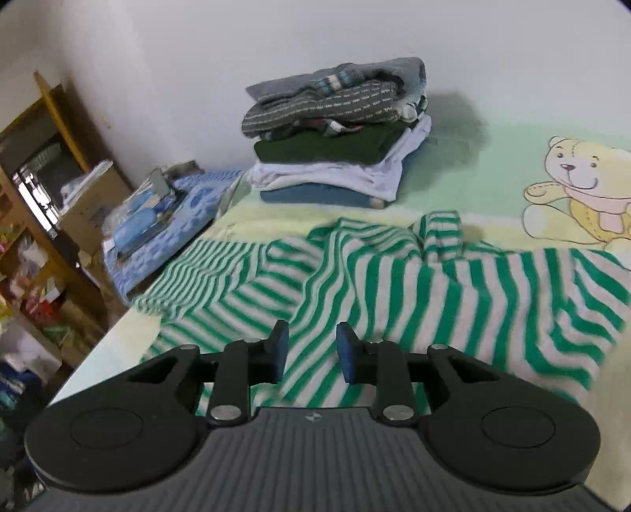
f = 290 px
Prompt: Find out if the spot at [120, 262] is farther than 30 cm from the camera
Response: Yep.

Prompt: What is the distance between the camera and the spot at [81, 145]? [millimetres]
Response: Approximately 1391 mm.

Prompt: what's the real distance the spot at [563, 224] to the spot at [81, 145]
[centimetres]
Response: I get 225.4 cm.

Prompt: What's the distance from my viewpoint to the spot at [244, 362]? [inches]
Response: 3.1 in.

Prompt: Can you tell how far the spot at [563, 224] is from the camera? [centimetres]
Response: The depth is 19.3 cm.

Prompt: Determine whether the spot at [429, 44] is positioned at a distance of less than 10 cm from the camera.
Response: Nope.

